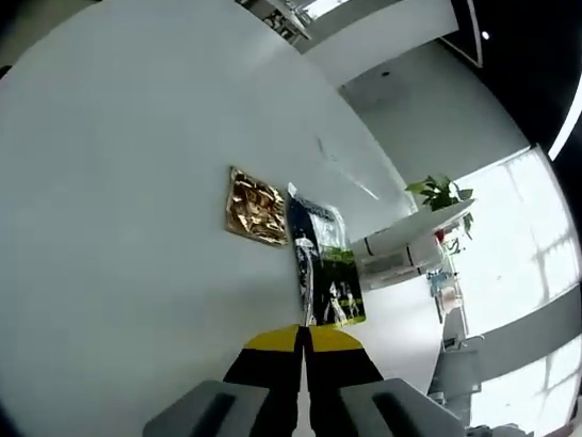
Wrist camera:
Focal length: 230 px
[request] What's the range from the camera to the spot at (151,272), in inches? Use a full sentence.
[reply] The distance between the lens and the spot at (151,272) is 4.2 inches.
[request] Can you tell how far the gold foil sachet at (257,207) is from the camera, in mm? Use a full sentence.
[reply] The gold foil sachet at (257,207) appears at a camera distance of 194 millimeters.
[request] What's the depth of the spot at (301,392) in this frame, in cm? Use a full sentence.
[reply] In camera coordinates, the spot at (301,392) has a depth of 14.5 centimeters.
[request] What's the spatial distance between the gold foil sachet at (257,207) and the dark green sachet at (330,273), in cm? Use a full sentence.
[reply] The distance separating the gold foil sachet at (257,207) and the dark green sachet at (330,273) is roughly 10.7 centimeters.
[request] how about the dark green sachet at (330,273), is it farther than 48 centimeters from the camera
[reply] No.
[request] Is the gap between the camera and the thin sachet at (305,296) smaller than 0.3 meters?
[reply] Yes.
